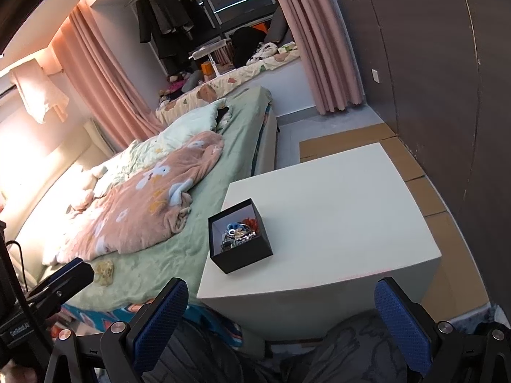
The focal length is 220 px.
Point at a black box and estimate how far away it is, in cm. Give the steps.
Location: (253, 250)
Endpoints: (209, 248), (263, 225)
Size in pixels = √((263 − 209)² + (248 − 225)²) = 59 px
Physical size ≈ 11.1 cm
Depth = focal length × physical size / size in pixels = 220 × 11.1 / 59 = 41.4 cm
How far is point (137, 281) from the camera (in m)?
0.499
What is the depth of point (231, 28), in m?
1.902
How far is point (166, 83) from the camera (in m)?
2.157
